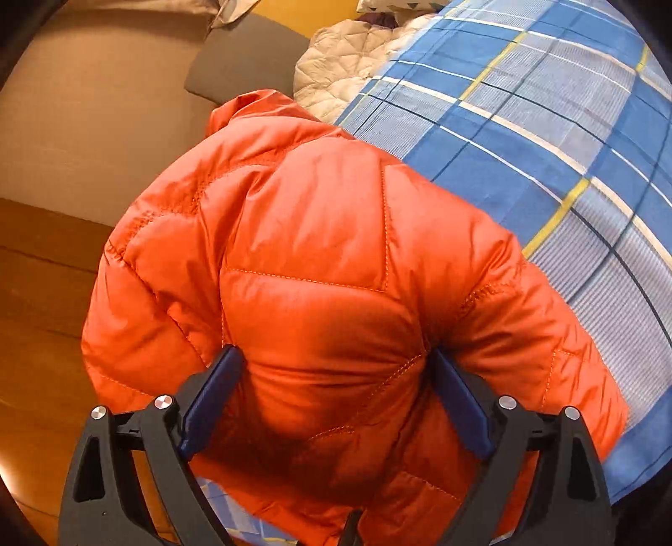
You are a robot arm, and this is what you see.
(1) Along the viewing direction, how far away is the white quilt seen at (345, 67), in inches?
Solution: 22.0 inches.
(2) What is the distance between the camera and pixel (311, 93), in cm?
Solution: 58.6 centimetres.
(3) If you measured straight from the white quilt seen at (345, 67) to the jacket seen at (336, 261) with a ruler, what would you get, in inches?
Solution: 29.9 inches.
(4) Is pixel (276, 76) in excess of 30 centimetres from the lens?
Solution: Yes.
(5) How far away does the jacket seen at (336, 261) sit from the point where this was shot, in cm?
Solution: 9.5 centimetres.
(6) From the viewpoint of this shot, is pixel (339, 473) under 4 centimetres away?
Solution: No.
